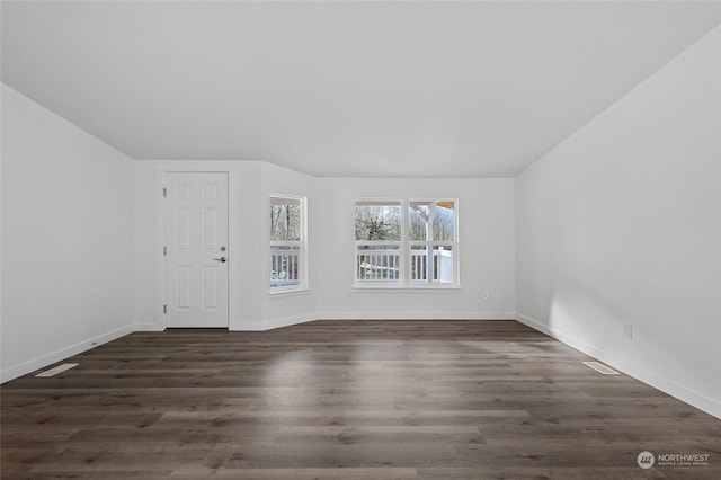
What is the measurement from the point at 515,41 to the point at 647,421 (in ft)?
8.87

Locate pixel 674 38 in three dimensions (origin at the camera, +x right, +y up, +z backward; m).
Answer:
(2.18, 1.39, -2.35)

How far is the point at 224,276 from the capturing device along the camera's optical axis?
4.73 metres

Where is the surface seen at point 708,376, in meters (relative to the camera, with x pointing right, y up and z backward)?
(2.40, -0.94, -2.34)

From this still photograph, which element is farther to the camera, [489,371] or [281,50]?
[489,371]

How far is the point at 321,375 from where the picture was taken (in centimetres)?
302

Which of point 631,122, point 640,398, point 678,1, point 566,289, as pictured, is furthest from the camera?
point 566,289

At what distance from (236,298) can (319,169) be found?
7.23 ft

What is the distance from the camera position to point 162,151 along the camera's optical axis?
14.5 feet

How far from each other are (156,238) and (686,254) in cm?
568

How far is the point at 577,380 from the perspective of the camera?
291cm

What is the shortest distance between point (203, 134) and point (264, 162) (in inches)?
37.7

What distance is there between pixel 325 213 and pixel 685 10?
436cm

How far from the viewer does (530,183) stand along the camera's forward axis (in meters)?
4.95

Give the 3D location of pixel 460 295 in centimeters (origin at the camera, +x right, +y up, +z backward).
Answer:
(160, -90, -546)

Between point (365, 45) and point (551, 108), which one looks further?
point (551, 108)

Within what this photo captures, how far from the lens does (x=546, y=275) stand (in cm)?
448

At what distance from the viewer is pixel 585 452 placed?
188 centimetres

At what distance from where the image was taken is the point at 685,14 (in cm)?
214

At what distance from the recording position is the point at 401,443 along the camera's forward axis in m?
1.96

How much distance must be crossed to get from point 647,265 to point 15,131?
18.2 ft

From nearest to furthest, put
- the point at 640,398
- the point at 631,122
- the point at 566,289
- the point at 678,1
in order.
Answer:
the point at 678,1 → the point at 640,398 → the point at 631,122 → the point at 566,289

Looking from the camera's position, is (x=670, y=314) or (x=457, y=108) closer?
(x=670, y=314)
